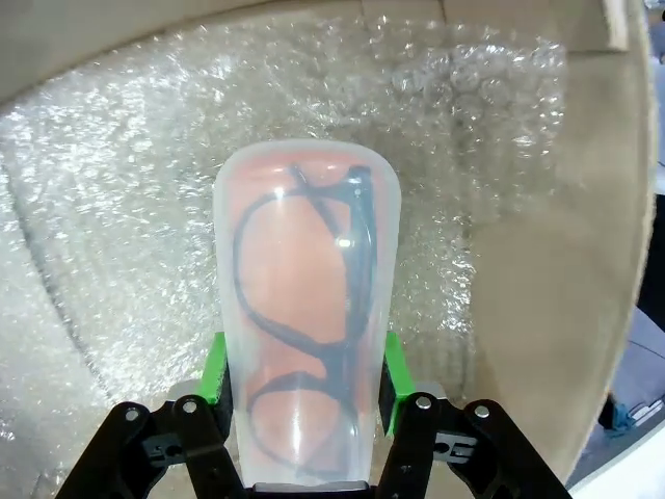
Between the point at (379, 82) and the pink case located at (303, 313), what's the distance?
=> Looks like 8.6 cm.
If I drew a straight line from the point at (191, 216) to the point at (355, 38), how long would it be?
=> 10.0 cm
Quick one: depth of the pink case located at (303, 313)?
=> It's roughly 12.2 cm from the lens.
